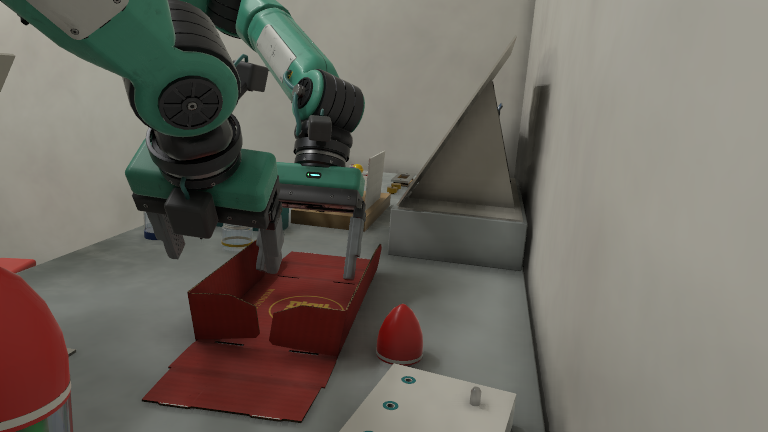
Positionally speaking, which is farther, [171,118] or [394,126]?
[394,126]

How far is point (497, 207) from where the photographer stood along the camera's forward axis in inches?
36.18

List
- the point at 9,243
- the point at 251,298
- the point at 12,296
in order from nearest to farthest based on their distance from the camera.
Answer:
the point at 12,296 → the point at 251,298 → the point at 9,243

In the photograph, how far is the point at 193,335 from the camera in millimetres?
573

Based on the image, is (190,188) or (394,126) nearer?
(190,188)

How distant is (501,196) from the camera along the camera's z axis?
0.920 m

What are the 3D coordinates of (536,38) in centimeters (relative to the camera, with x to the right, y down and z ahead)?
(34.9, -40.6, 129.0)

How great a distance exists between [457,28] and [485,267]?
95.4 cm

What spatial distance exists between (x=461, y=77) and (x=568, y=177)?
3.794 ft

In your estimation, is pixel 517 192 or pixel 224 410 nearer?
pixel 224 410

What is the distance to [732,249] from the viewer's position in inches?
6.50

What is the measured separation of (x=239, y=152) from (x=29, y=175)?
1898 mm

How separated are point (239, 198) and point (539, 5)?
3.631 feet

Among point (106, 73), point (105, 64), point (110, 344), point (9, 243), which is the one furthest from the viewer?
point (9, 243)

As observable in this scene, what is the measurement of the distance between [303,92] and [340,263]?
26.2cm

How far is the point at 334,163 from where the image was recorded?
678 millimetres

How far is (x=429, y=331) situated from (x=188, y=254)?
0.398 meters

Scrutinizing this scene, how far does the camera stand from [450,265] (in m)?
0.857

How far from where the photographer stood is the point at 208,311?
21.62 inches

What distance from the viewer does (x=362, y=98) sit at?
713 mm

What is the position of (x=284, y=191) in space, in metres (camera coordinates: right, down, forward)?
(-0.119, -0.029, 0.675)

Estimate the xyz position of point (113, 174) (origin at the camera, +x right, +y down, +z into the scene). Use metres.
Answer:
(-0.915, -0.140, 1.906)

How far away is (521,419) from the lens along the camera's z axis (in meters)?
0.466
